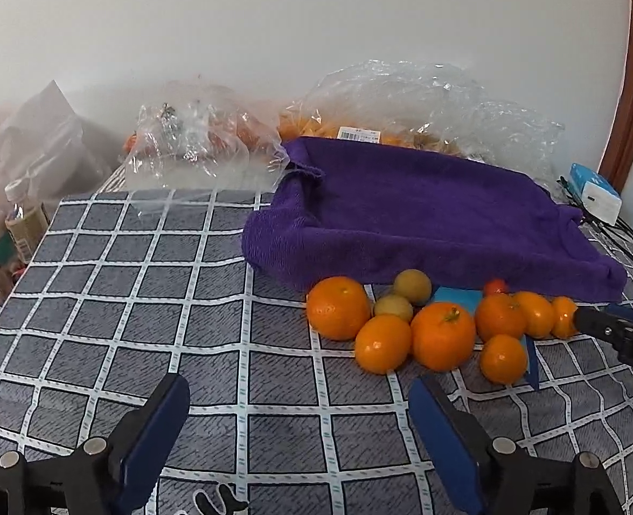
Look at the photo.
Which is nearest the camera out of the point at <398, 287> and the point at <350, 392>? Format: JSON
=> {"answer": "point at <350, 392>"}
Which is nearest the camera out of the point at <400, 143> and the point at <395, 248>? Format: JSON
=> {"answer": "point at <395, 248>"}
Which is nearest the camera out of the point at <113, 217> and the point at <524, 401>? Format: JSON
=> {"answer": "point at <524, 401>"}
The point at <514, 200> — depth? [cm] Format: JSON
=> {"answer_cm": 38.9}
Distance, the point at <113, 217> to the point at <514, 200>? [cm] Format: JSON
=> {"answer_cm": 47.3}
